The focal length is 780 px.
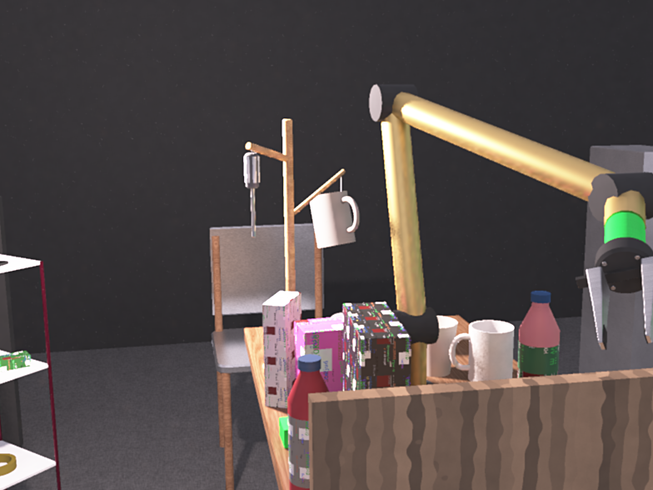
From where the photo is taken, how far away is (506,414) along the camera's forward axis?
0.675 meters

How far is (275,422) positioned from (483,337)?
397 mm

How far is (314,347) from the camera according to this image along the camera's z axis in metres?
1.171

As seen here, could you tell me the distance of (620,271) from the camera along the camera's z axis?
0.836 metres

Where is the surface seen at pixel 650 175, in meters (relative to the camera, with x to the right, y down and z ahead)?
(0.399, -0.086, 0.958)

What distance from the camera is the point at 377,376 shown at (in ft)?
3.109

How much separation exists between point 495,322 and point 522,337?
19.5 cm

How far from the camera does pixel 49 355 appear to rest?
7.060 ft

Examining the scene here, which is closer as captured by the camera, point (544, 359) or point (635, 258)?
point (635, 258)

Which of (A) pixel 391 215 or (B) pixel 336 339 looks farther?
(A) pixel 391 215

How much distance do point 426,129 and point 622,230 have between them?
41.6 centimetres

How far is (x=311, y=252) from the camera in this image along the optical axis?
2.919 m

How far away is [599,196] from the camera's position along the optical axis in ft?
3.163

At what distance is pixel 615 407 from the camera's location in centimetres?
69.3

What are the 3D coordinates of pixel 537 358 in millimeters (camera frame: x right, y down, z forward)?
(329, 177, 1213)

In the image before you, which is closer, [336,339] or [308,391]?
[308,391]

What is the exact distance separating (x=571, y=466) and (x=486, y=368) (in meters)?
0.673
